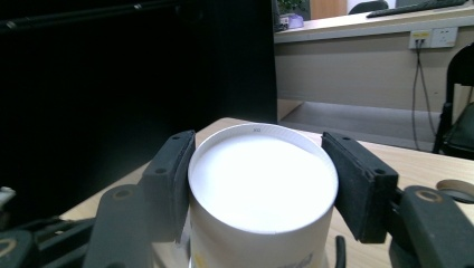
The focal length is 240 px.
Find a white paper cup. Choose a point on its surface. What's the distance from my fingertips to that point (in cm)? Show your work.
Where the fingertips would meet: pixel (255, 147), depth ≈ 11.2 cm
White paper cup: pixel (262, 172), depth ≈ 8.8 cm
Ahead = object depth - fingertip depth = 8.8 - 11.2 = -2.4 cm
Right of the fingertips ≈ 0.0 cm
Down from the fingertips ≈ 0.7 cm
Straight-line distance = √(ahead² + right² + down²) = √((-2.4)² + 0.0² + 0.7²) = 2.5 cm
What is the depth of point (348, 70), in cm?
143.7
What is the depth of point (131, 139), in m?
1.11
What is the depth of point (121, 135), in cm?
108.4
